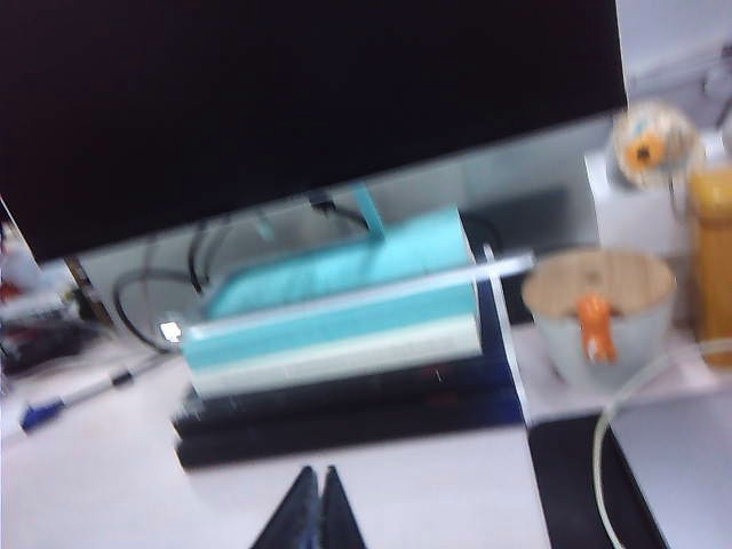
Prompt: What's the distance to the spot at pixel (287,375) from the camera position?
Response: 43.8 cm, roughly.

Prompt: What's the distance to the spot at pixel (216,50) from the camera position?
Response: 40.6 cm, roughly.

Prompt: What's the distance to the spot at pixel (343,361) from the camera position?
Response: 42.7 cm, roughly.

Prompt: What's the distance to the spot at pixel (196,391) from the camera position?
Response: 46.5 cm, roughly.

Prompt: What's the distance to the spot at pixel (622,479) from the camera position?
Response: 32.1 cm, roughly.

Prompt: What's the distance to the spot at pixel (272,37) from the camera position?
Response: 39.9 cm, roughly.

